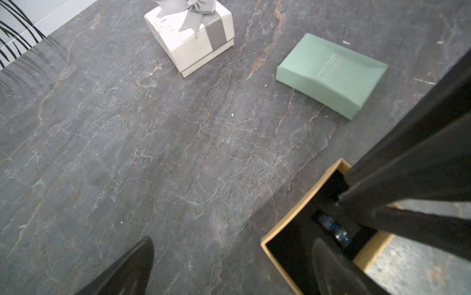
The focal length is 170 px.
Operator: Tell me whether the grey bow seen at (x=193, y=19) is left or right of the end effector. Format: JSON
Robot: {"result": "left"}
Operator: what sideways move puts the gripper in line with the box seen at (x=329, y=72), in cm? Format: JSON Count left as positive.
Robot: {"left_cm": -8.7}
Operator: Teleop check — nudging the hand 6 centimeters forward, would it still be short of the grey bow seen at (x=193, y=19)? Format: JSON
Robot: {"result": true}
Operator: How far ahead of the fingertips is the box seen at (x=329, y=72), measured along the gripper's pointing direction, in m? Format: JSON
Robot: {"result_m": 0.102}
